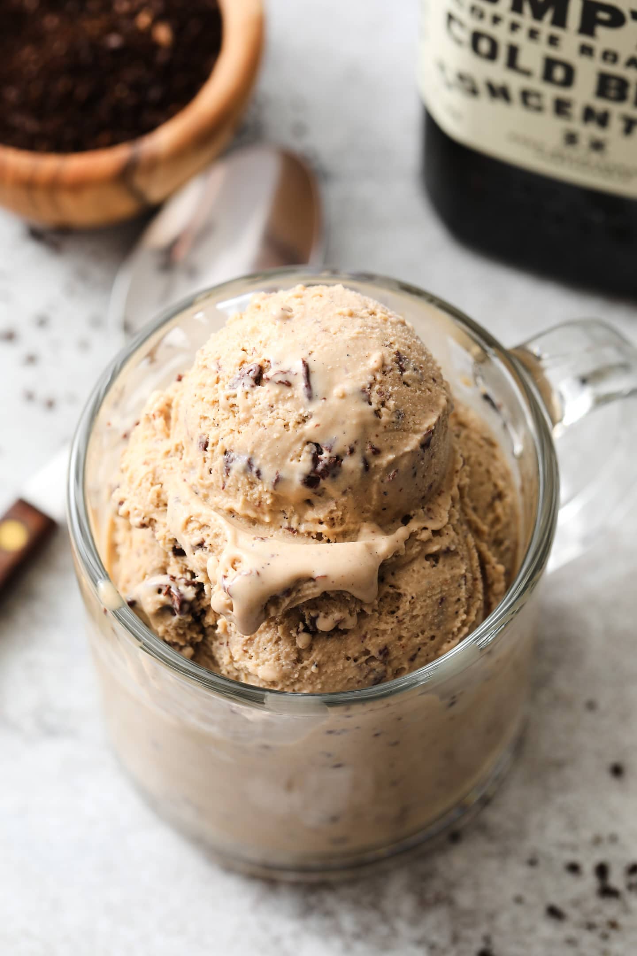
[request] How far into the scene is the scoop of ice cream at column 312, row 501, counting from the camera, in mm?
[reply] Approximately 275 millimeters.
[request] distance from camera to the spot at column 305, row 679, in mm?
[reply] Approximately 281 millimeters.
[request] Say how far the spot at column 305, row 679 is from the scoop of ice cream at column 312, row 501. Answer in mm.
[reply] Approximately 30 millimeters.
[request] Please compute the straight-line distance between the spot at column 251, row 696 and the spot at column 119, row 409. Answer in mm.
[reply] Approximately 68 millimeters.
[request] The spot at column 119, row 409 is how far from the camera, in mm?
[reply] Approximately 314 millimeters.
